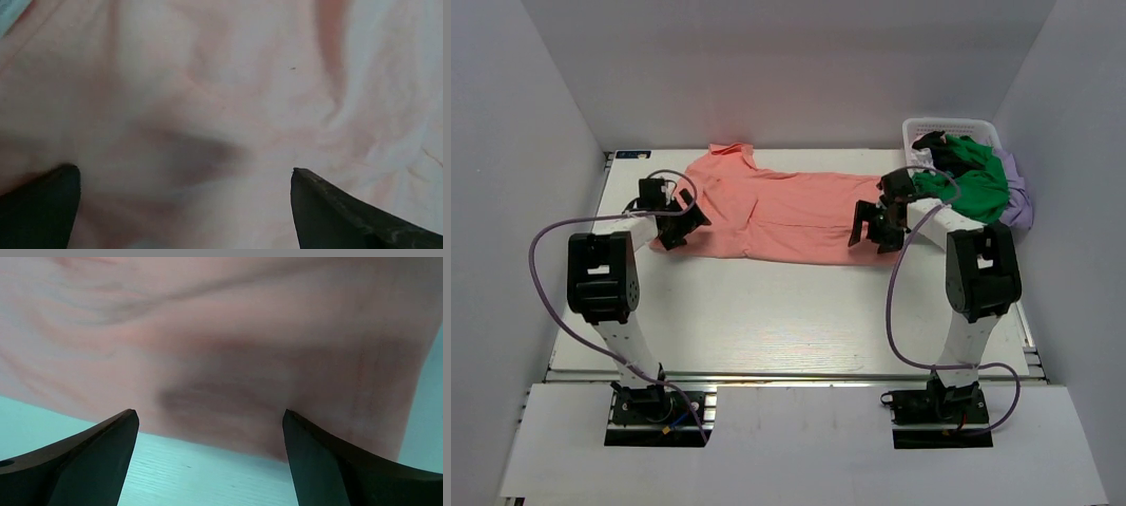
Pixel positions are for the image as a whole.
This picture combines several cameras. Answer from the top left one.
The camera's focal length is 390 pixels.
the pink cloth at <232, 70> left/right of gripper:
right
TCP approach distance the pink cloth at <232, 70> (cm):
4.3
